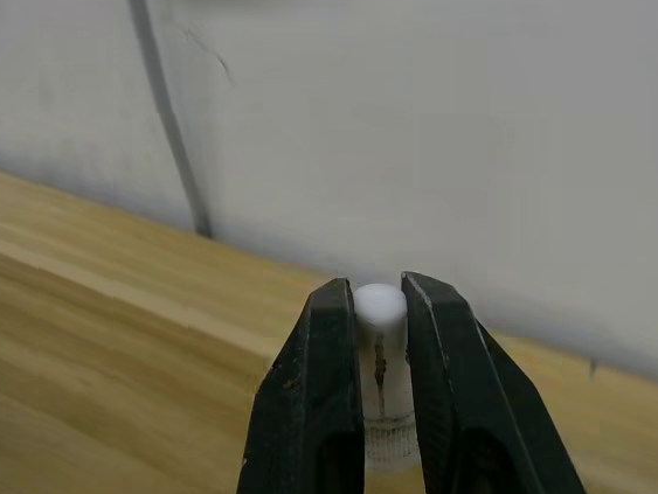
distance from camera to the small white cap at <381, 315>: 0.09m.
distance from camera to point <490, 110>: 0.16m.
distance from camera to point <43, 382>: 0.18m.
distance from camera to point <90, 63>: 0.23m.
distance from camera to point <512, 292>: 0.20m.
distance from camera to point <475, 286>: 0.21m.
